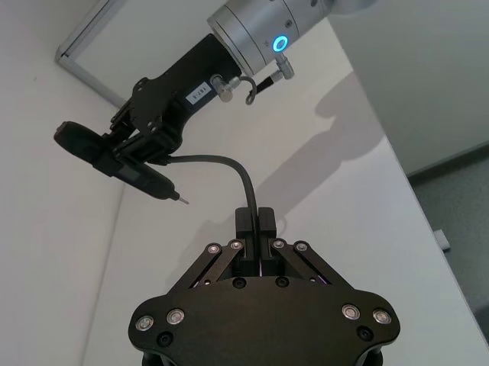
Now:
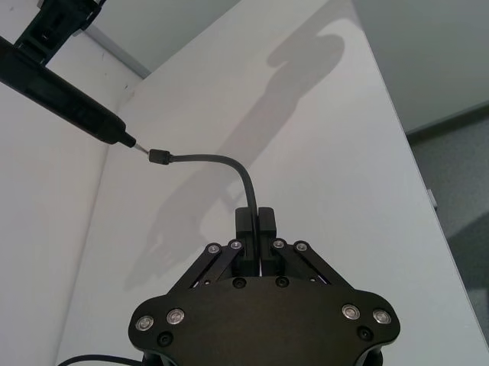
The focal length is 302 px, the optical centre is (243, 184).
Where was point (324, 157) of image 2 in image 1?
[337, 217]
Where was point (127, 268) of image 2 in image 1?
hidden
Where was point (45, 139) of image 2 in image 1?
[58, 197]
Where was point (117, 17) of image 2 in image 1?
[127, 76]
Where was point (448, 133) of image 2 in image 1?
[452, 172]
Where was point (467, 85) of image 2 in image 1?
[466, 127]
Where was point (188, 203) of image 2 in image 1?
hidden
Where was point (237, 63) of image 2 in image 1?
[244, 120]
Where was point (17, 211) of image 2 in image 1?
[29, 272]
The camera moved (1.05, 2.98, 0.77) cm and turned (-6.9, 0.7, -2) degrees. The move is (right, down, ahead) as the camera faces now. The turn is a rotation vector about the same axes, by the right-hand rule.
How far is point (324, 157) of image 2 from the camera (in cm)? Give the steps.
In image 1: (337, 217)
Lens distortion: small
With the camera's turn undone = (337, 217) rotated by (6.9, -0.7, 2) degrees = (332, 184)
Disparity in y = 184 - 157 = 27 px
Pixels from centre = 184 - 184 = 0 px
Depth = (focal length * move down - pixels from centre * move ahead) / disparity = (302 * 2.98 - 0 * 0.77) / 27 = (899.96 - 0) / 27 = 899.96 / 27 = 33.3 cm
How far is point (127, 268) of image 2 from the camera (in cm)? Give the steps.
In image 1: hidden, so can't triangulate
Depth ~ 45.2 cm
